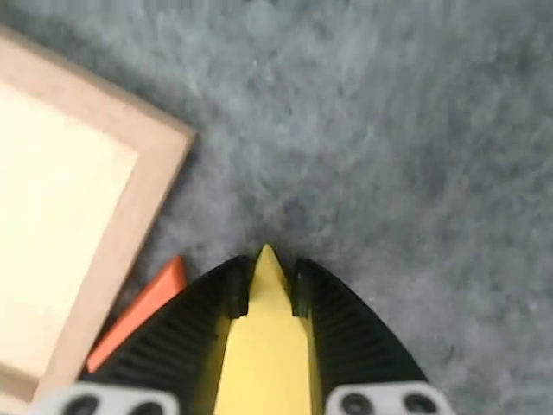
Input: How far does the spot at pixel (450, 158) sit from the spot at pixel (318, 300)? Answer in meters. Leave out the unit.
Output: 0.05
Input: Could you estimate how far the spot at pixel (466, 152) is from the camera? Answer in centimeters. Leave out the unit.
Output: 11
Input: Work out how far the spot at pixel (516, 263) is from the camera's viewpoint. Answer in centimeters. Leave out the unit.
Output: 13
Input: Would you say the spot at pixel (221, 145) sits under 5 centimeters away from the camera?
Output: Nope.
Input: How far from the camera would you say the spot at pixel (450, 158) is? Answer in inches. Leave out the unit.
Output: 4
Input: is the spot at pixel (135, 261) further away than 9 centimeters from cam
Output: Yep.
